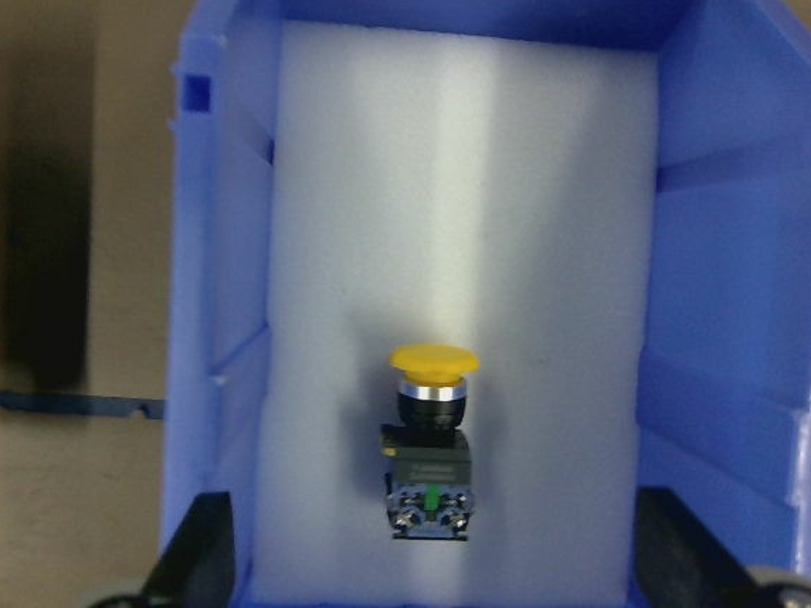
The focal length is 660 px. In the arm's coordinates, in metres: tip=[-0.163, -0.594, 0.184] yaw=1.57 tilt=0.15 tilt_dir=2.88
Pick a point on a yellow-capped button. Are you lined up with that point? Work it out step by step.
Yellow-capped button: pixel (427, 363)
Where the gripper would land: (400, 412)
Error right in the picture: about 0.013 m
Error up in the picture: about 0.021 m
Picture right, in the arm's axes = (cos(yaw), sin(yaw)) = (cos(1.57), sin(1.57)) = (0.001, 1.000)
Picture up, in the arm's axes = (-sin(yaw), cos(yaw)) = (-1.000, 0.001)
Move = error right * picture right + error up * picture up = 0.013 * (0.001, 1.000) + 0.021 * (-1.000, 0.001) = (-0.021, 0.013) m
Target = tip + move = (-0.163, -0.594) + (-0.021, 0.013) = (-0.184, -0.581) m
Distance to move = sqrt((-0.021)^2 + 0.013^2) = 0.025 m
Lined up (within 0.02 m)? 0.025 >= 0.02, so no
